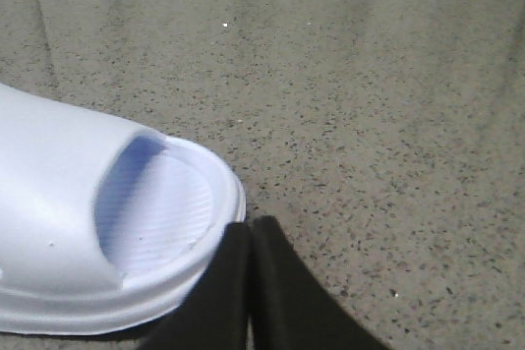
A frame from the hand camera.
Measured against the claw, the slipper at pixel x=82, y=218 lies left.
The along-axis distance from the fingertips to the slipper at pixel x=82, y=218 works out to 35 mm.
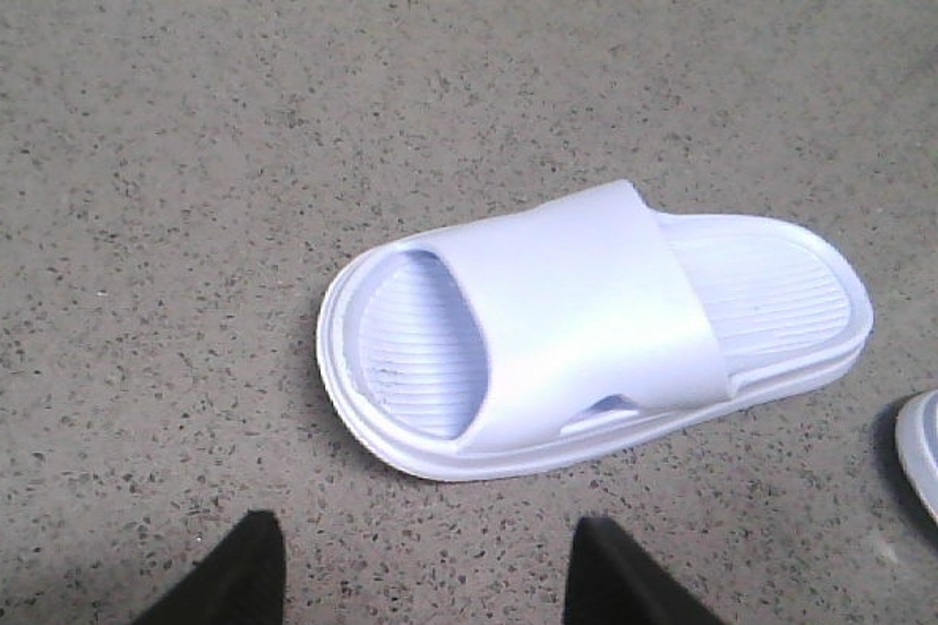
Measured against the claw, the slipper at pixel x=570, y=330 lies right.
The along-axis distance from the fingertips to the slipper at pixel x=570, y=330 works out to 134 mm.
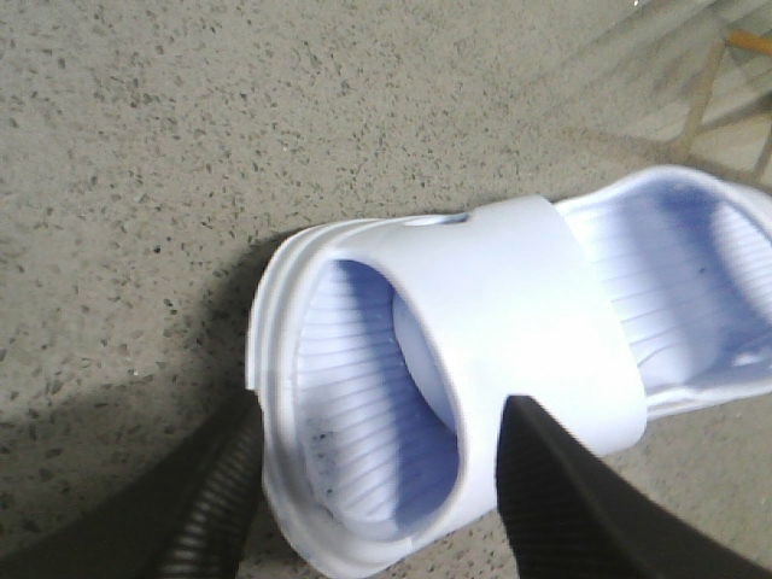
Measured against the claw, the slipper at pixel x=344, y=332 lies left.
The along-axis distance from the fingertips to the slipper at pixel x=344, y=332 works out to 55 mm.
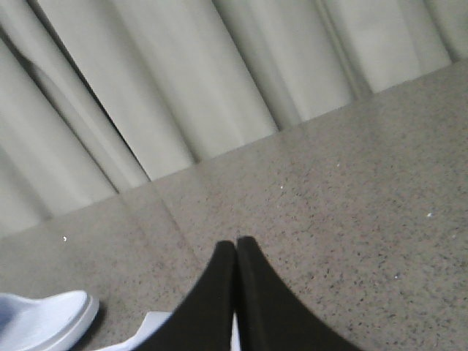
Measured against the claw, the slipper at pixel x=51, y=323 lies left.
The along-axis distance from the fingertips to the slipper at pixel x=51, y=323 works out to 184 mm.
